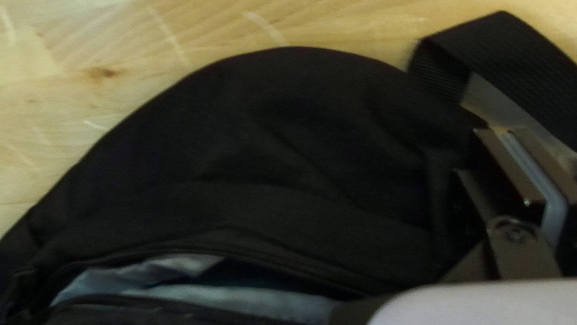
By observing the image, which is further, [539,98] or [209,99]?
[209,99]

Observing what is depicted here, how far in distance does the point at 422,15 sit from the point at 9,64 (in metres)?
0.211

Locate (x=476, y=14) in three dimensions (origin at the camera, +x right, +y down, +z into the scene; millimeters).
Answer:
(74, -58, 209)

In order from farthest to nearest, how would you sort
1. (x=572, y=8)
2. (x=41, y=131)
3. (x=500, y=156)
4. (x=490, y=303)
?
(x=41, y=131) > (x=572, y=8) > (x=500, y=156) > (x=490, y=303)

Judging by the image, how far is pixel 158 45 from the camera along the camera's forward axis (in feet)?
0.821

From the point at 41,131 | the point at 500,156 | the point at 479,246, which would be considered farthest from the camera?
the point at 41,131

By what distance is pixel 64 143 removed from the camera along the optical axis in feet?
1.009

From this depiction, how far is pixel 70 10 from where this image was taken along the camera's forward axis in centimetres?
24.8

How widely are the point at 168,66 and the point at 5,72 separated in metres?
0.096

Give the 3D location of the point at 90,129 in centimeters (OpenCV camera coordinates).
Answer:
(-11.0, -1.8, 29.6)

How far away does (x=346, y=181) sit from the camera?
0.213 m

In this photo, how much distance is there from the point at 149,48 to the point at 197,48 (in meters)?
0.024

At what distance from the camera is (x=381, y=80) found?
0.693 ft

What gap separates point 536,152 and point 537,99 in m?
0.075

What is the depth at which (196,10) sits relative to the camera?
23.4cm

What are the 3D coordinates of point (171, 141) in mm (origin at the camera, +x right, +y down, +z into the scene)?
(-51, -9, 231)

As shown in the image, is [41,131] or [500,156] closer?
[500,156]

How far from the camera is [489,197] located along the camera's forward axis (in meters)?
0.136

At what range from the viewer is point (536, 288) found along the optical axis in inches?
3.25

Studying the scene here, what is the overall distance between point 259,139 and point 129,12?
8.9cm

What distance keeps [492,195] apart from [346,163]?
0.270 feet

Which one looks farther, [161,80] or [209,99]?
[161,80]

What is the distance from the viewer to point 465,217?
0.448 feet
